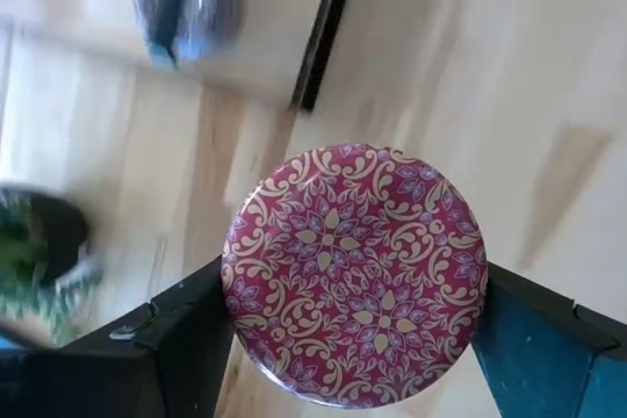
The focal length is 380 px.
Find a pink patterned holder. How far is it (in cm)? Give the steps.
Position in the image: (357, 273)
Edges: (223, 255), (484, 296)
Size in the image = √((484 − 223)² + (296 − 255)²) = 264 px
Physical size ≈ 5.9 cm
Distance from the camera = focal length × physical size / size in the image = 380 × 5.9 / 264 = 8.5 cm
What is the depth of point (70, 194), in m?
0.352
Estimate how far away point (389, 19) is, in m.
0.265
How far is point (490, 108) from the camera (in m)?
0.254
